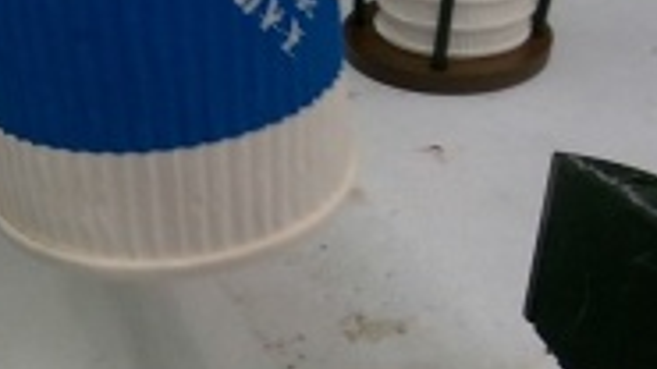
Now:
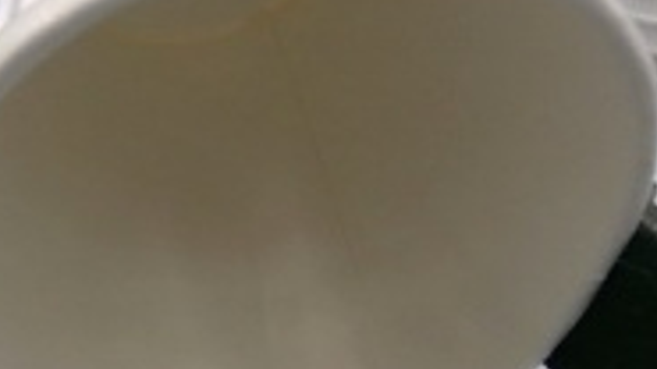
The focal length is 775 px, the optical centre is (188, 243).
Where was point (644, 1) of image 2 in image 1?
out of view
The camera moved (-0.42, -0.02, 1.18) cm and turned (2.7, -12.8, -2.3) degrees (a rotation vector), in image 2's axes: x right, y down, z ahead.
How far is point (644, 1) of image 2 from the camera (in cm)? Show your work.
In image 1: out of view, so can't triangulate
Depth ≈ 32.8 cm
